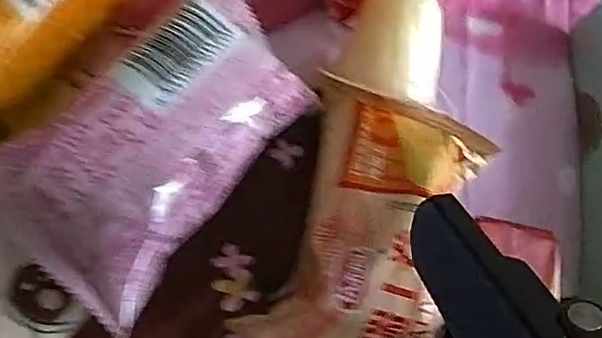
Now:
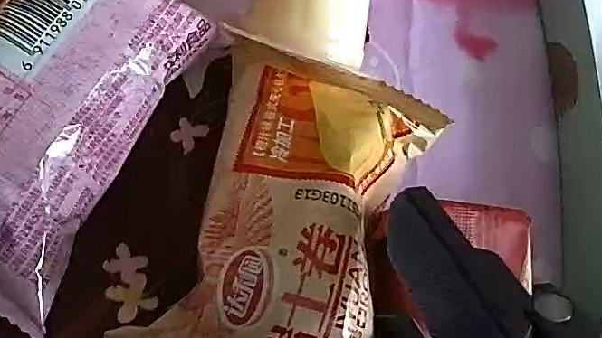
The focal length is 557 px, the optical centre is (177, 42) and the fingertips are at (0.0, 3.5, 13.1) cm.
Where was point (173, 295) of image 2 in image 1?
[271, 288]
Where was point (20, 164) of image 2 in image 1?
[143, 184]
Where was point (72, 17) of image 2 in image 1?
[200, 66]
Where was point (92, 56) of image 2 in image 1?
[214, 102]
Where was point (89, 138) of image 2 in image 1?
[202, 175]
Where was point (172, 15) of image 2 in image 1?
[280, 79]
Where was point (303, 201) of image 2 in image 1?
[396, 211]
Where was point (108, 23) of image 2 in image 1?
[228, 77]
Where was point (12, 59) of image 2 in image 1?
[146, 92]
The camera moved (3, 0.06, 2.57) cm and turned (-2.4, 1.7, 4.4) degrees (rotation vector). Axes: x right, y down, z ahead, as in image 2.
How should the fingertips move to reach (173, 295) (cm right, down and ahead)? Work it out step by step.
Same point in image 1: (271, 288)
Lens distortion: too large to triangulate
Depth by eye ≈ 13.4 cm
Right of the camera ≈ -0.1 cm
Down from the camera ≈ 6.6 cm
Offset = (right, down, depth) - fingertips = (-0.1, 6.6, 13.4) - (0.0, 3.5, 13.1) = (-0.1, 3.1, 0.3) cm
If I closed now, would that point be between the fingertips? no
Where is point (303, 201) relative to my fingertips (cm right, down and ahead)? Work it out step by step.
Same point in image 1: (396, 211)
Lens distortion: too large to triangulate
Depth by eye ≈ 11.6 cm
Right of the camera ≈ 2.7 cm
Down from the camera ≈ 3.5 cm
Offset = (right, down, depth) - fingertips = (2.7, 3.5, 11.6) - (0.0, 3.5, 13.1) = (2.7, 0.0, -1.5) cm
If I closed now, would that point be between the fingertips? maybe
